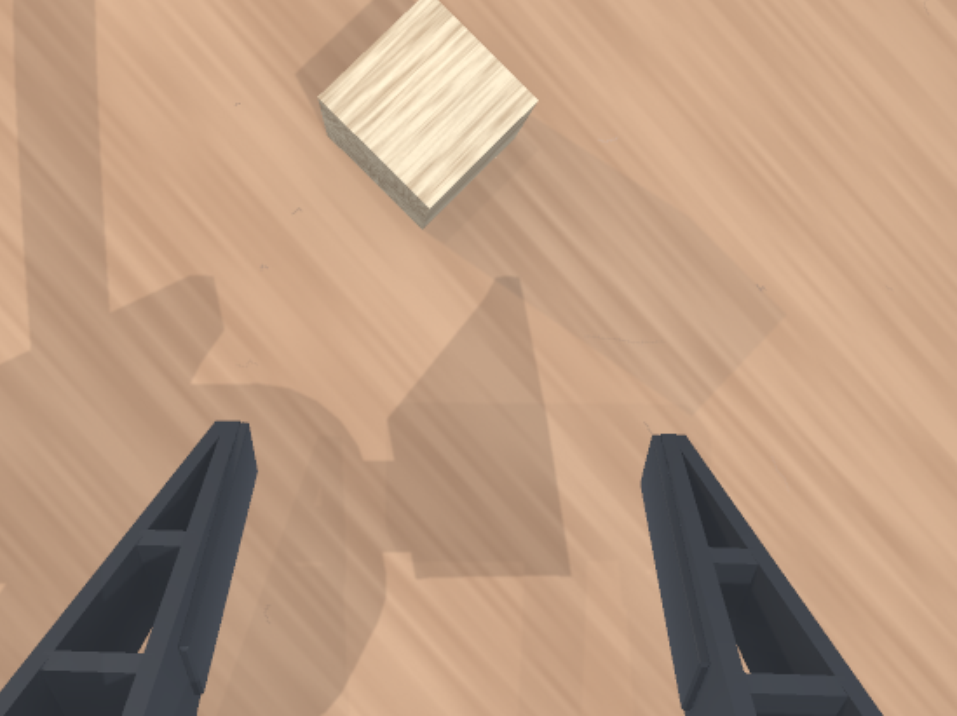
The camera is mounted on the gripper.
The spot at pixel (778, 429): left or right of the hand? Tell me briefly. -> With the gripper as reference, the spot at pixel (778, 429) sits to the right.
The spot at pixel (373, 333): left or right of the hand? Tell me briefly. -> With the gripper as reference, the spot at pixel (373, 333) sits to the left.
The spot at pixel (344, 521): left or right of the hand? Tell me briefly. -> With the gripper as reference, the spot at pixel (344, 521) sits to the left.
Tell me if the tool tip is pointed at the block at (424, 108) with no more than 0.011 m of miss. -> No
